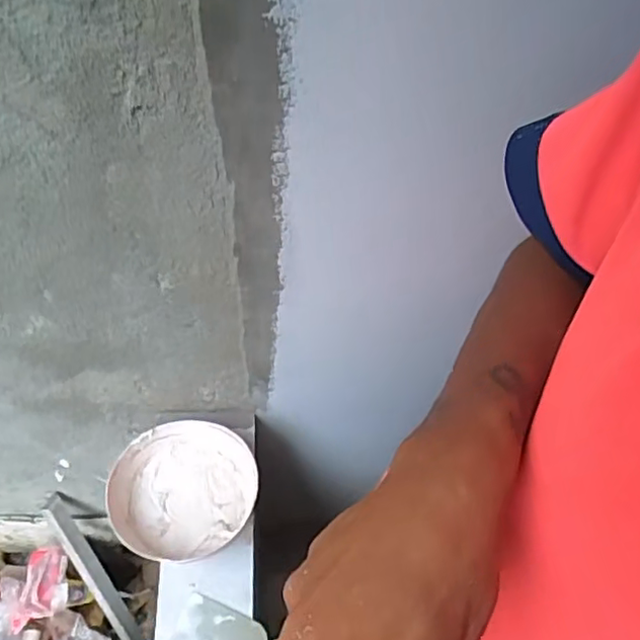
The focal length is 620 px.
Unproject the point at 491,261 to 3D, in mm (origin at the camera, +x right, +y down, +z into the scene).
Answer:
(179, -61, 646)

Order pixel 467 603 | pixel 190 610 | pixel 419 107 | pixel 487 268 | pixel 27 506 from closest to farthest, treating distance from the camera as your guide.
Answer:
pixel 467 603, pixel 419 107, pixel 487 268, pixel 190 610, pixel 27 506

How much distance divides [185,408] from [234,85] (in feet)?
1.81

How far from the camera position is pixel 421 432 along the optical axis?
11.50 inches

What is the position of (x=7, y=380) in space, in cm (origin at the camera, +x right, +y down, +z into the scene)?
(-41.0, 7.9, 81.4)

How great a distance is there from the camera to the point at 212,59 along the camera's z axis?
44.5 cm

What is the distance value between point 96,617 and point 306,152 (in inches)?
47.56

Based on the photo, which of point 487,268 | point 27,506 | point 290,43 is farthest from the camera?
point 27,506

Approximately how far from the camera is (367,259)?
627 millimetres

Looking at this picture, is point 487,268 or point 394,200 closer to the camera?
point 394,200

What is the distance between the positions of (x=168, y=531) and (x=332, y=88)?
595mm

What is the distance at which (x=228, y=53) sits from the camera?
0.44 metres

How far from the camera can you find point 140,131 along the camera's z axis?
49.2cm

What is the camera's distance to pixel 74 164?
51.8cm

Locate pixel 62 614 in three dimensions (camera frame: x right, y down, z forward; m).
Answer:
(-0.508, 0.580, 1.224)

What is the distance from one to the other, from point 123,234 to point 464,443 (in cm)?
42.6

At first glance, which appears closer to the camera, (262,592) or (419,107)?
(419,107)

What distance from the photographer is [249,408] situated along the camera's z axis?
902mm

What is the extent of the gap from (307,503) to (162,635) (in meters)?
0.59

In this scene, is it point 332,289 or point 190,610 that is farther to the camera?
point 190,610

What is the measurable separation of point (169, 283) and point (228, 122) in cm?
22.1

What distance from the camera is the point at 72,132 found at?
1.603 feet

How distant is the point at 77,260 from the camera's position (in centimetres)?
62.2
